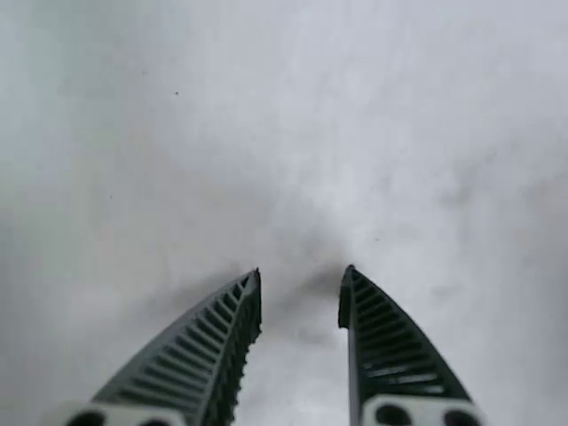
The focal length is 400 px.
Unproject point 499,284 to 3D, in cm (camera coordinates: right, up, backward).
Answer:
(6.7, -2.2, -12.6)

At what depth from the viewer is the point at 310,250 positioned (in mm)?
131

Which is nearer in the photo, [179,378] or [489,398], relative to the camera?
[179,378]

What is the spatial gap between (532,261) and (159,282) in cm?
11.9

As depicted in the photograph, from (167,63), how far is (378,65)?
0.067 meters

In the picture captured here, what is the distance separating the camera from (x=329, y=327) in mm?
132

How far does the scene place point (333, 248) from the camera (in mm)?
130

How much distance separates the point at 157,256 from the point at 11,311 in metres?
0.054

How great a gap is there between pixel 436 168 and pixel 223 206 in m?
0.069

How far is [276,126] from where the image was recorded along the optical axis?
12.9 cm

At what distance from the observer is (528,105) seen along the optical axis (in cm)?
12.2

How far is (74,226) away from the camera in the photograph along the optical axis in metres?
0.136

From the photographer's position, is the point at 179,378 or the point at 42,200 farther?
the point at 42,200

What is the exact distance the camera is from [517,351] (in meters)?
0.125

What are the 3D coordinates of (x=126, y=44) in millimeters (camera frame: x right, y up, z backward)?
(-51, 55, -131)

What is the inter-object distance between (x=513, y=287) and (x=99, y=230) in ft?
0.440

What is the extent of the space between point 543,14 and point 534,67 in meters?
0.016

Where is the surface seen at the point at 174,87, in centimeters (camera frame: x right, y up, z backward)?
(-3.5, 4.1, -13.0)

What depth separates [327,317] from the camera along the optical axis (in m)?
0.132

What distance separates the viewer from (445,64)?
0.404 feet

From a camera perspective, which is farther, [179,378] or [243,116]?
[243,116]
